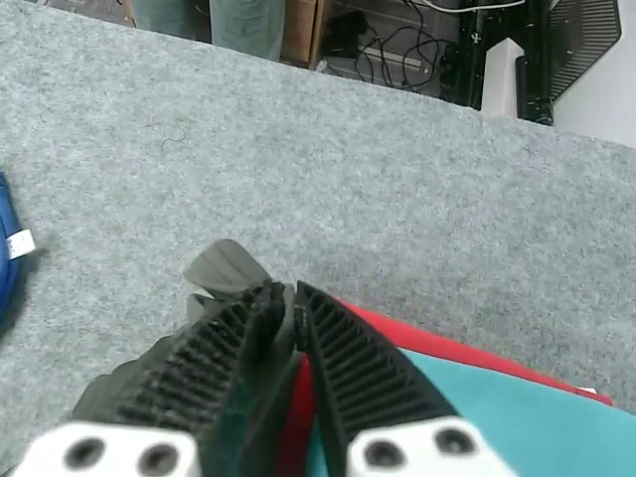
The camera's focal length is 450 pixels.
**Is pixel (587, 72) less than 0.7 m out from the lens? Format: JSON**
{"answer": false}

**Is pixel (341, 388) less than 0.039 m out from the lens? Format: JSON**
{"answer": false}

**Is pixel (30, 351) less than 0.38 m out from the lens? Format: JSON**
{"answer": true}

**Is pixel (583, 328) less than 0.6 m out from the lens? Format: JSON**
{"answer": true}

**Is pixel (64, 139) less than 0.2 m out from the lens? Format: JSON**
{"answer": false}

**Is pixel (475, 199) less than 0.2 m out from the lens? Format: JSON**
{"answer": false}

